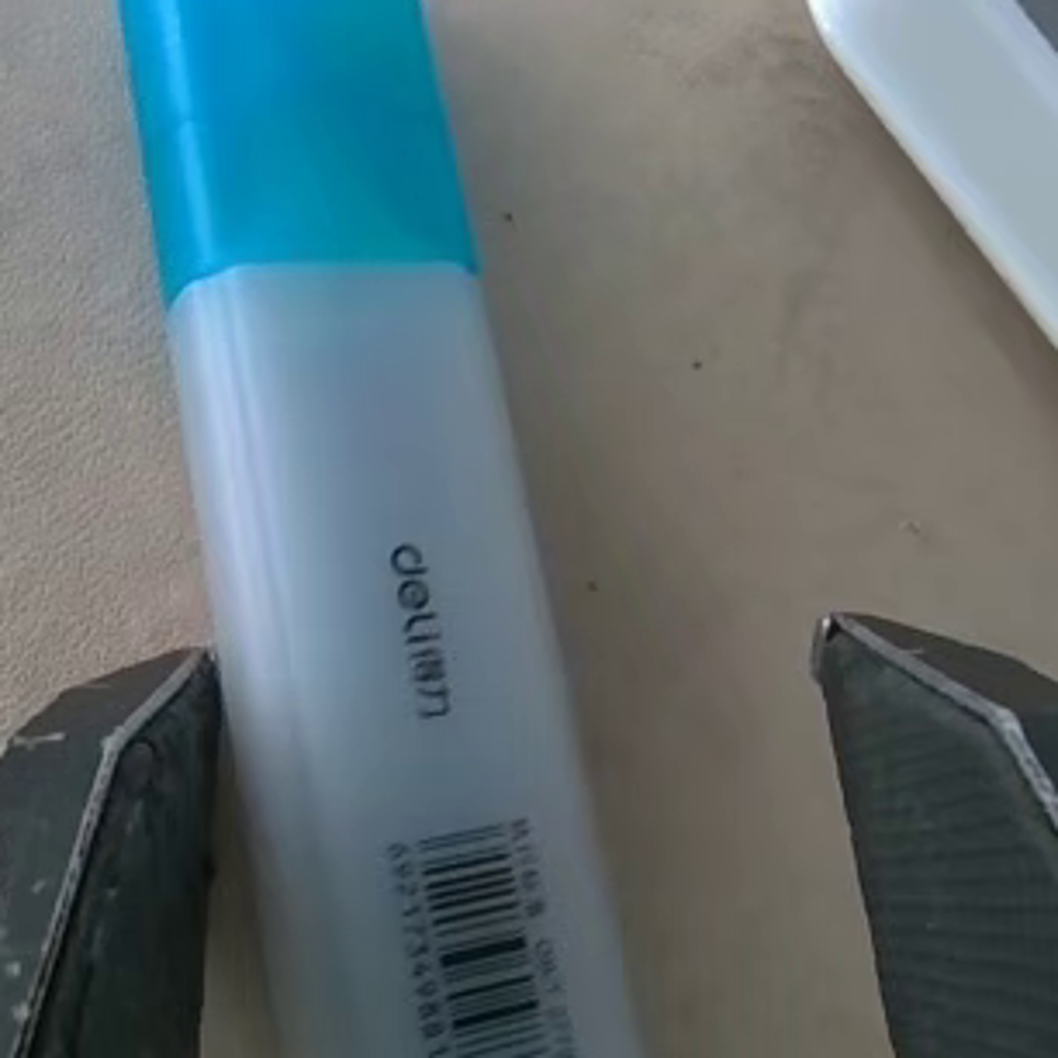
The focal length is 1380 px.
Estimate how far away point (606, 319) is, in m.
0.13
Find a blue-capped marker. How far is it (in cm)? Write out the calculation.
Position in the image: (364, 655)
Endpoints: (220, 638), (545, 587)
Span in pixels = sqrt((545 - 220)^2 + (638 - 587)^2) = 329 px
Actual span ≈ 2.4 cm
Depth = focal length * actual span / span in pixels = 1380 * 2.4 / 329 = 10.1 cm
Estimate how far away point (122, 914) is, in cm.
7.2
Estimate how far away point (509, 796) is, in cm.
9.6
